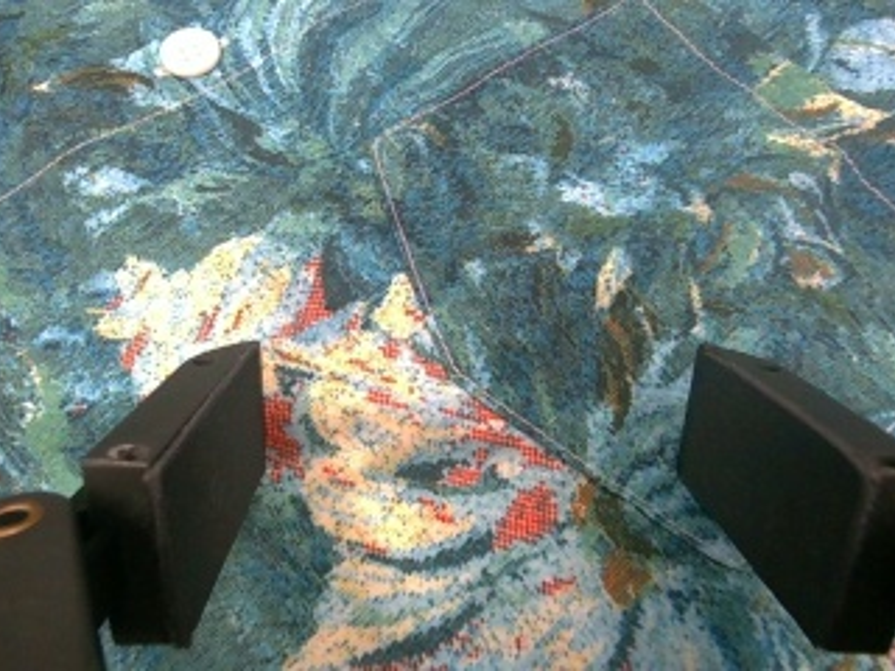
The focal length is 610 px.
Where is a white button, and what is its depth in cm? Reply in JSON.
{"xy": [188, 51], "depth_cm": 14.2}
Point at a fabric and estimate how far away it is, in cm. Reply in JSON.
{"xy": [485, 199], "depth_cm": 12.9}
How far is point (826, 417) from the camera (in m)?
0.069
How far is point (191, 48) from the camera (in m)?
0.143
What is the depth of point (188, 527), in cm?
6.7
